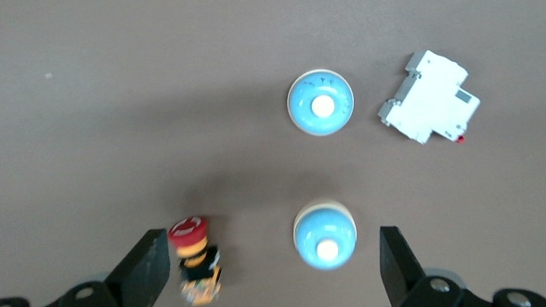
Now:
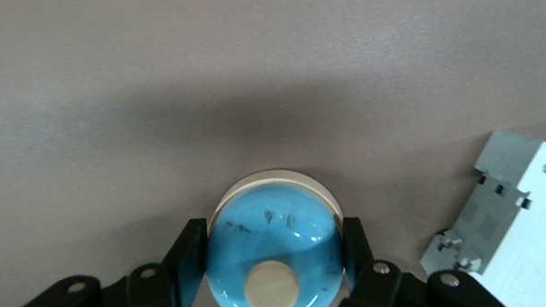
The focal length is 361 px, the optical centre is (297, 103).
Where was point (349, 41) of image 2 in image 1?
[348, 6]
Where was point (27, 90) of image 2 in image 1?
[191, 24]
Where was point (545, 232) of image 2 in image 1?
[427, 89]
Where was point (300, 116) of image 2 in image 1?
[323, 41]
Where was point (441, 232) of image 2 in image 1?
[388, 99]
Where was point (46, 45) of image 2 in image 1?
[202, 2]
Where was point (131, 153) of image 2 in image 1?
[241, 57]
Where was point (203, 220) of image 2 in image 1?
on the gripper
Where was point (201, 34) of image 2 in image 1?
[278, 0]
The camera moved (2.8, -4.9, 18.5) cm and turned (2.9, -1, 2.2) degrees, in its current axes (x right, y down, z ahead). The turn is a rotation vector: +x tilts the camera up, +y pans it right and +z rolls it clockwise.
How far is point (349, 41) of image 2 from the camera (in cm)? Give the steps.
In image 1: (348, 6)
Lens distortion: small
Without the rotation = (348, 6) rotated by (-2.9, 1, -2.2) degrees = (350, 23)
Parallax in y = 23 - 41 = -18 px
Pixels from centre = 23 - 103 = -80 px
Depth = (focal length * move down - pixels from centre * move ahead) / parallax = (361 * (-4.9) - (-80) * 18.5) / (-18) = (-1768.9 - (-1480)) / (-18) = -288.9 / (-18) = 16.0 cm
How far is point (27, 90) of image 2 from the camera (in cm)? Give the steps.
In image 1: (191, 24)
Lens distortion: small
Without the rotation = (191, 24) rotated by (-2.9, 1, -2.2) degrees = (196, 47)
Parallax in x = 196 - 27 = 169 px
Pixels from centre = 196 - 297 = -101 px
Depth = (focal length * move right - pixels from centre * move ahead) / parallax = (361 * 2.8 - (-101) * 18.5) / 169 = (1010.8 - (-1868.5)) / 169 = 2879.3 / 169 = 17.0 cm
